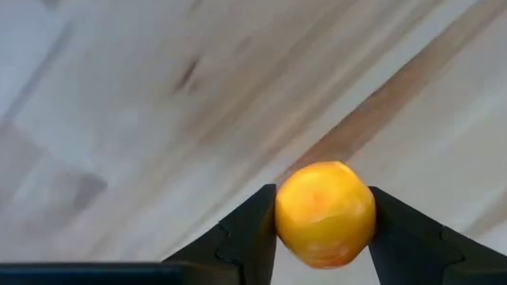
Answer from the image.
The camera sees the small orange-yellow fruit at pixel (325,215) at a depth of 0.082 m.
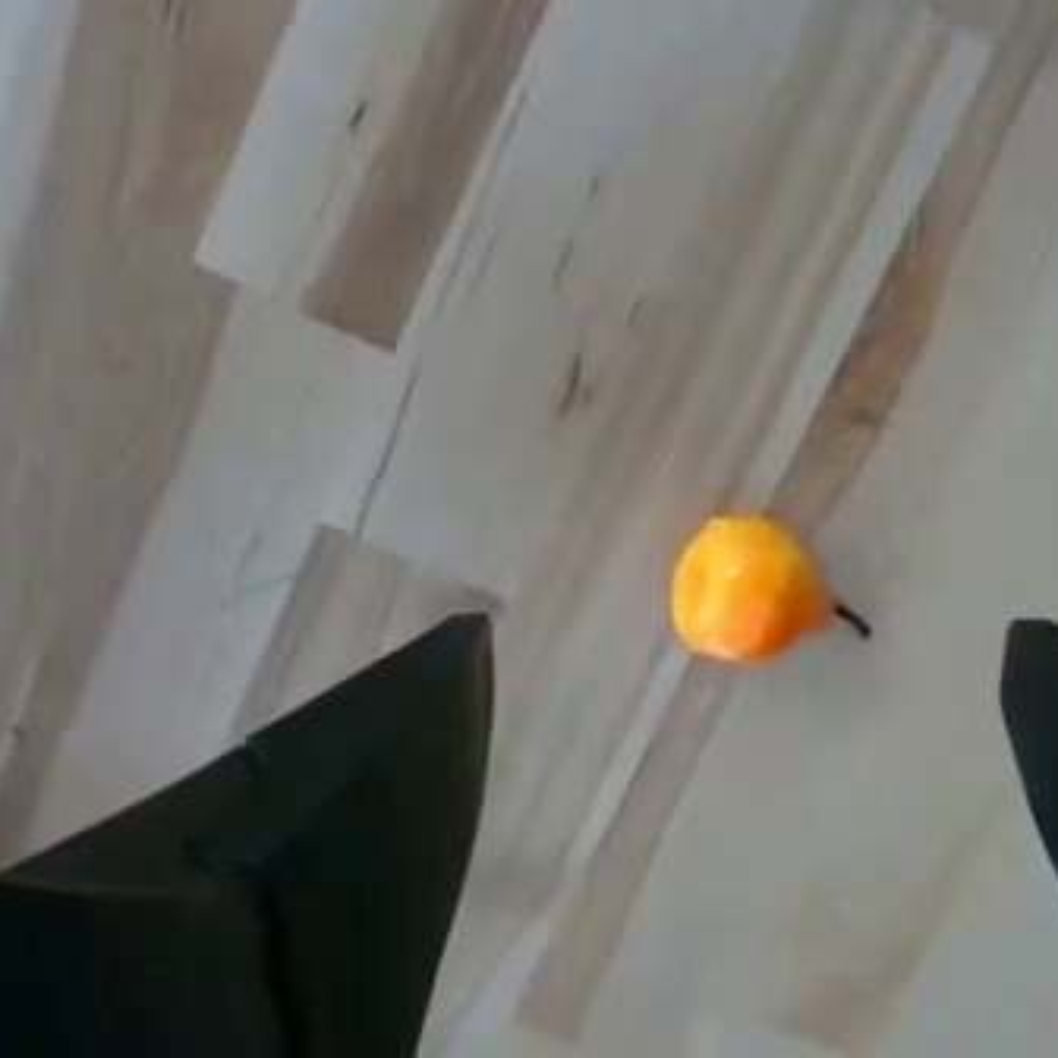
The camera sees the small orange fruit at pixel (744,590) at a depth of 0.207 m.
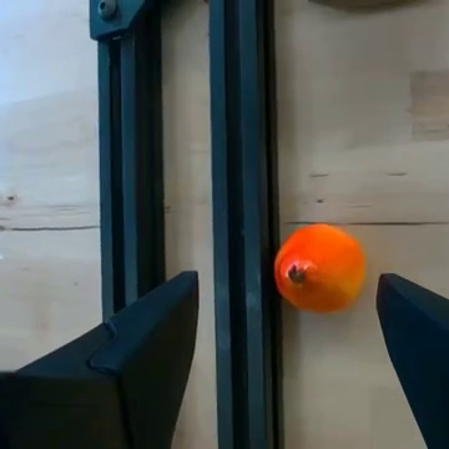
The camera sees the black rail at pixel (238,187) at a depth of 0.155 m.
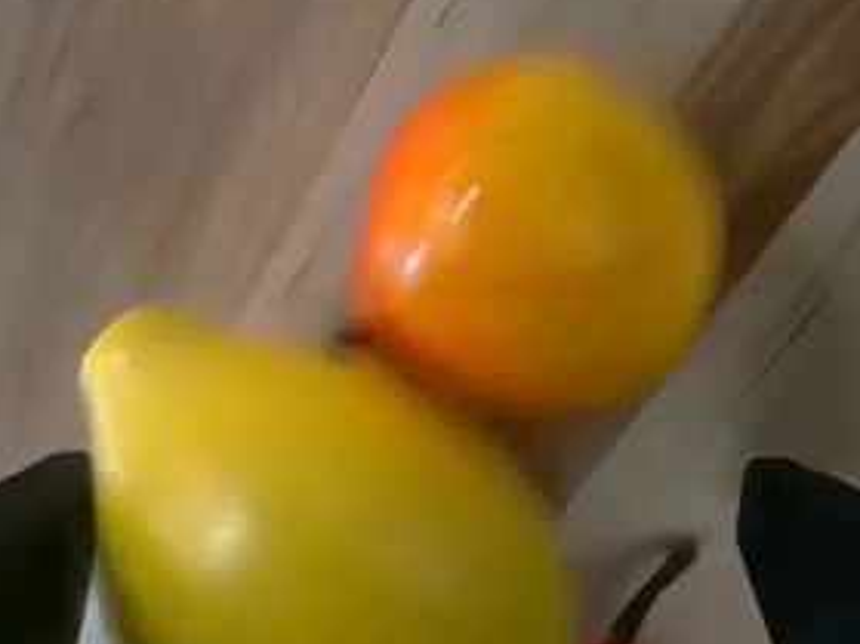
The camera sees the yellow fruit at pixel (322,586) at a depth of 0.085 m.
